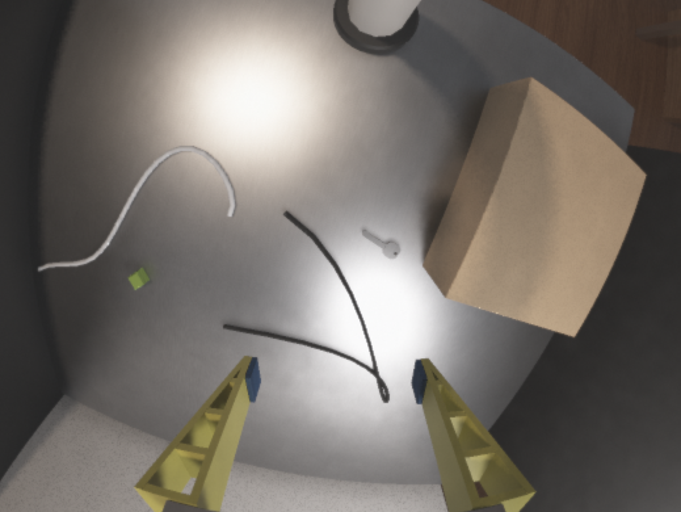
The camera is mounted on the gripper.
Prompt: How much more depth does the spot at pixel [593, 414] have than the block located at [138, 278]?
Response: Approximately 69 millimetres

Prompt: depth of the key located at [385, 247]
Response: Approximately 360 millimetres

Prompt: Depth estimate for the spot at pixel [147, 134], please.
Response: Approximately 306 millimetres

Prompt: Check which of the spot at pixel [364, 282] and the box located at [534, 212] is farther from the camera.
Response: The spot at pixel [364, 282]

